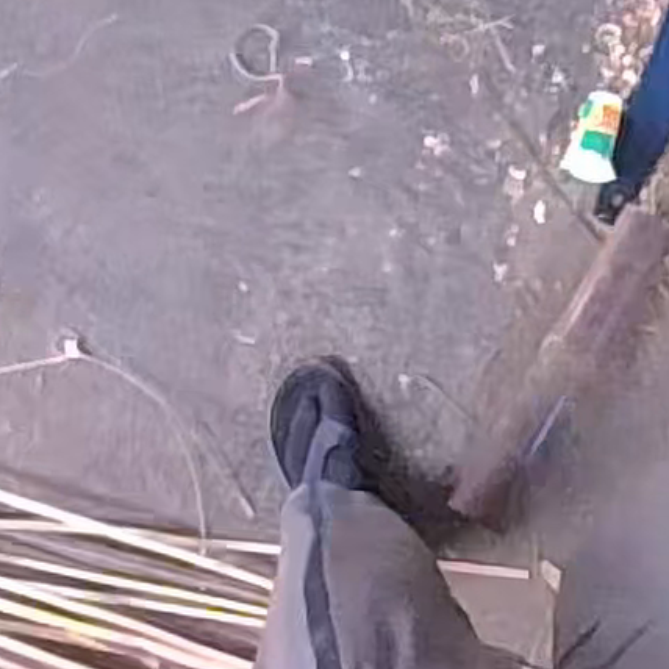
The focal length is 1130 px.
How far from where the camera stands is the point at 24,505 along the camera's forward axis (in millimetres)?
1453

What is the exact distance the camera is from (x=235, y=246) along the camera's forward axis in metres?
1.478

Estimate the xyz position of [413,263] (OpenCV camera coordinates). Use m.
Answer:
(0.101, -0.093, 1.466)

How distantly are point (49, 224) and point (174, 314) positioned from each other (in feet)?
0.672

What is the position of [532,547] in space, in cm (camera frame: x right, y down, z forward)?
(24.2, 26.2, 141.5)

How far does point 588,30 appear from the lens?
1.469m

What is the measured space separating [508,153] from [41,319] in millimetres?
647

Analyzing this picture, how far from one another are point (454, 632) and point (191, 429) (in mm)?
792

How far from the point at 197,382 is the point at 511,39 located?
0.605 m

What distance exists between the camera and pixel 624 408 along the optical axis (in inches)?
56.62

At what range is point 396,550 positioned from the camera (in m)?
0.817

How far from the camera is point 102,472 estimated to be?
57.70 inches

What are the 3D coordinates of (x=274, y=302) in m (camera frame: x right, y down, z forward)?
(-0.079, -0.042, 1.468)

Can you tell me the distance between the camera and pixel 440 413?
1.451 meters

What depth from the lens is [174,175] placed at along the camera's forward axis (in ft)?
4.865

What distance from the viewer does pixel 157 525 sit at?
1.464 meters
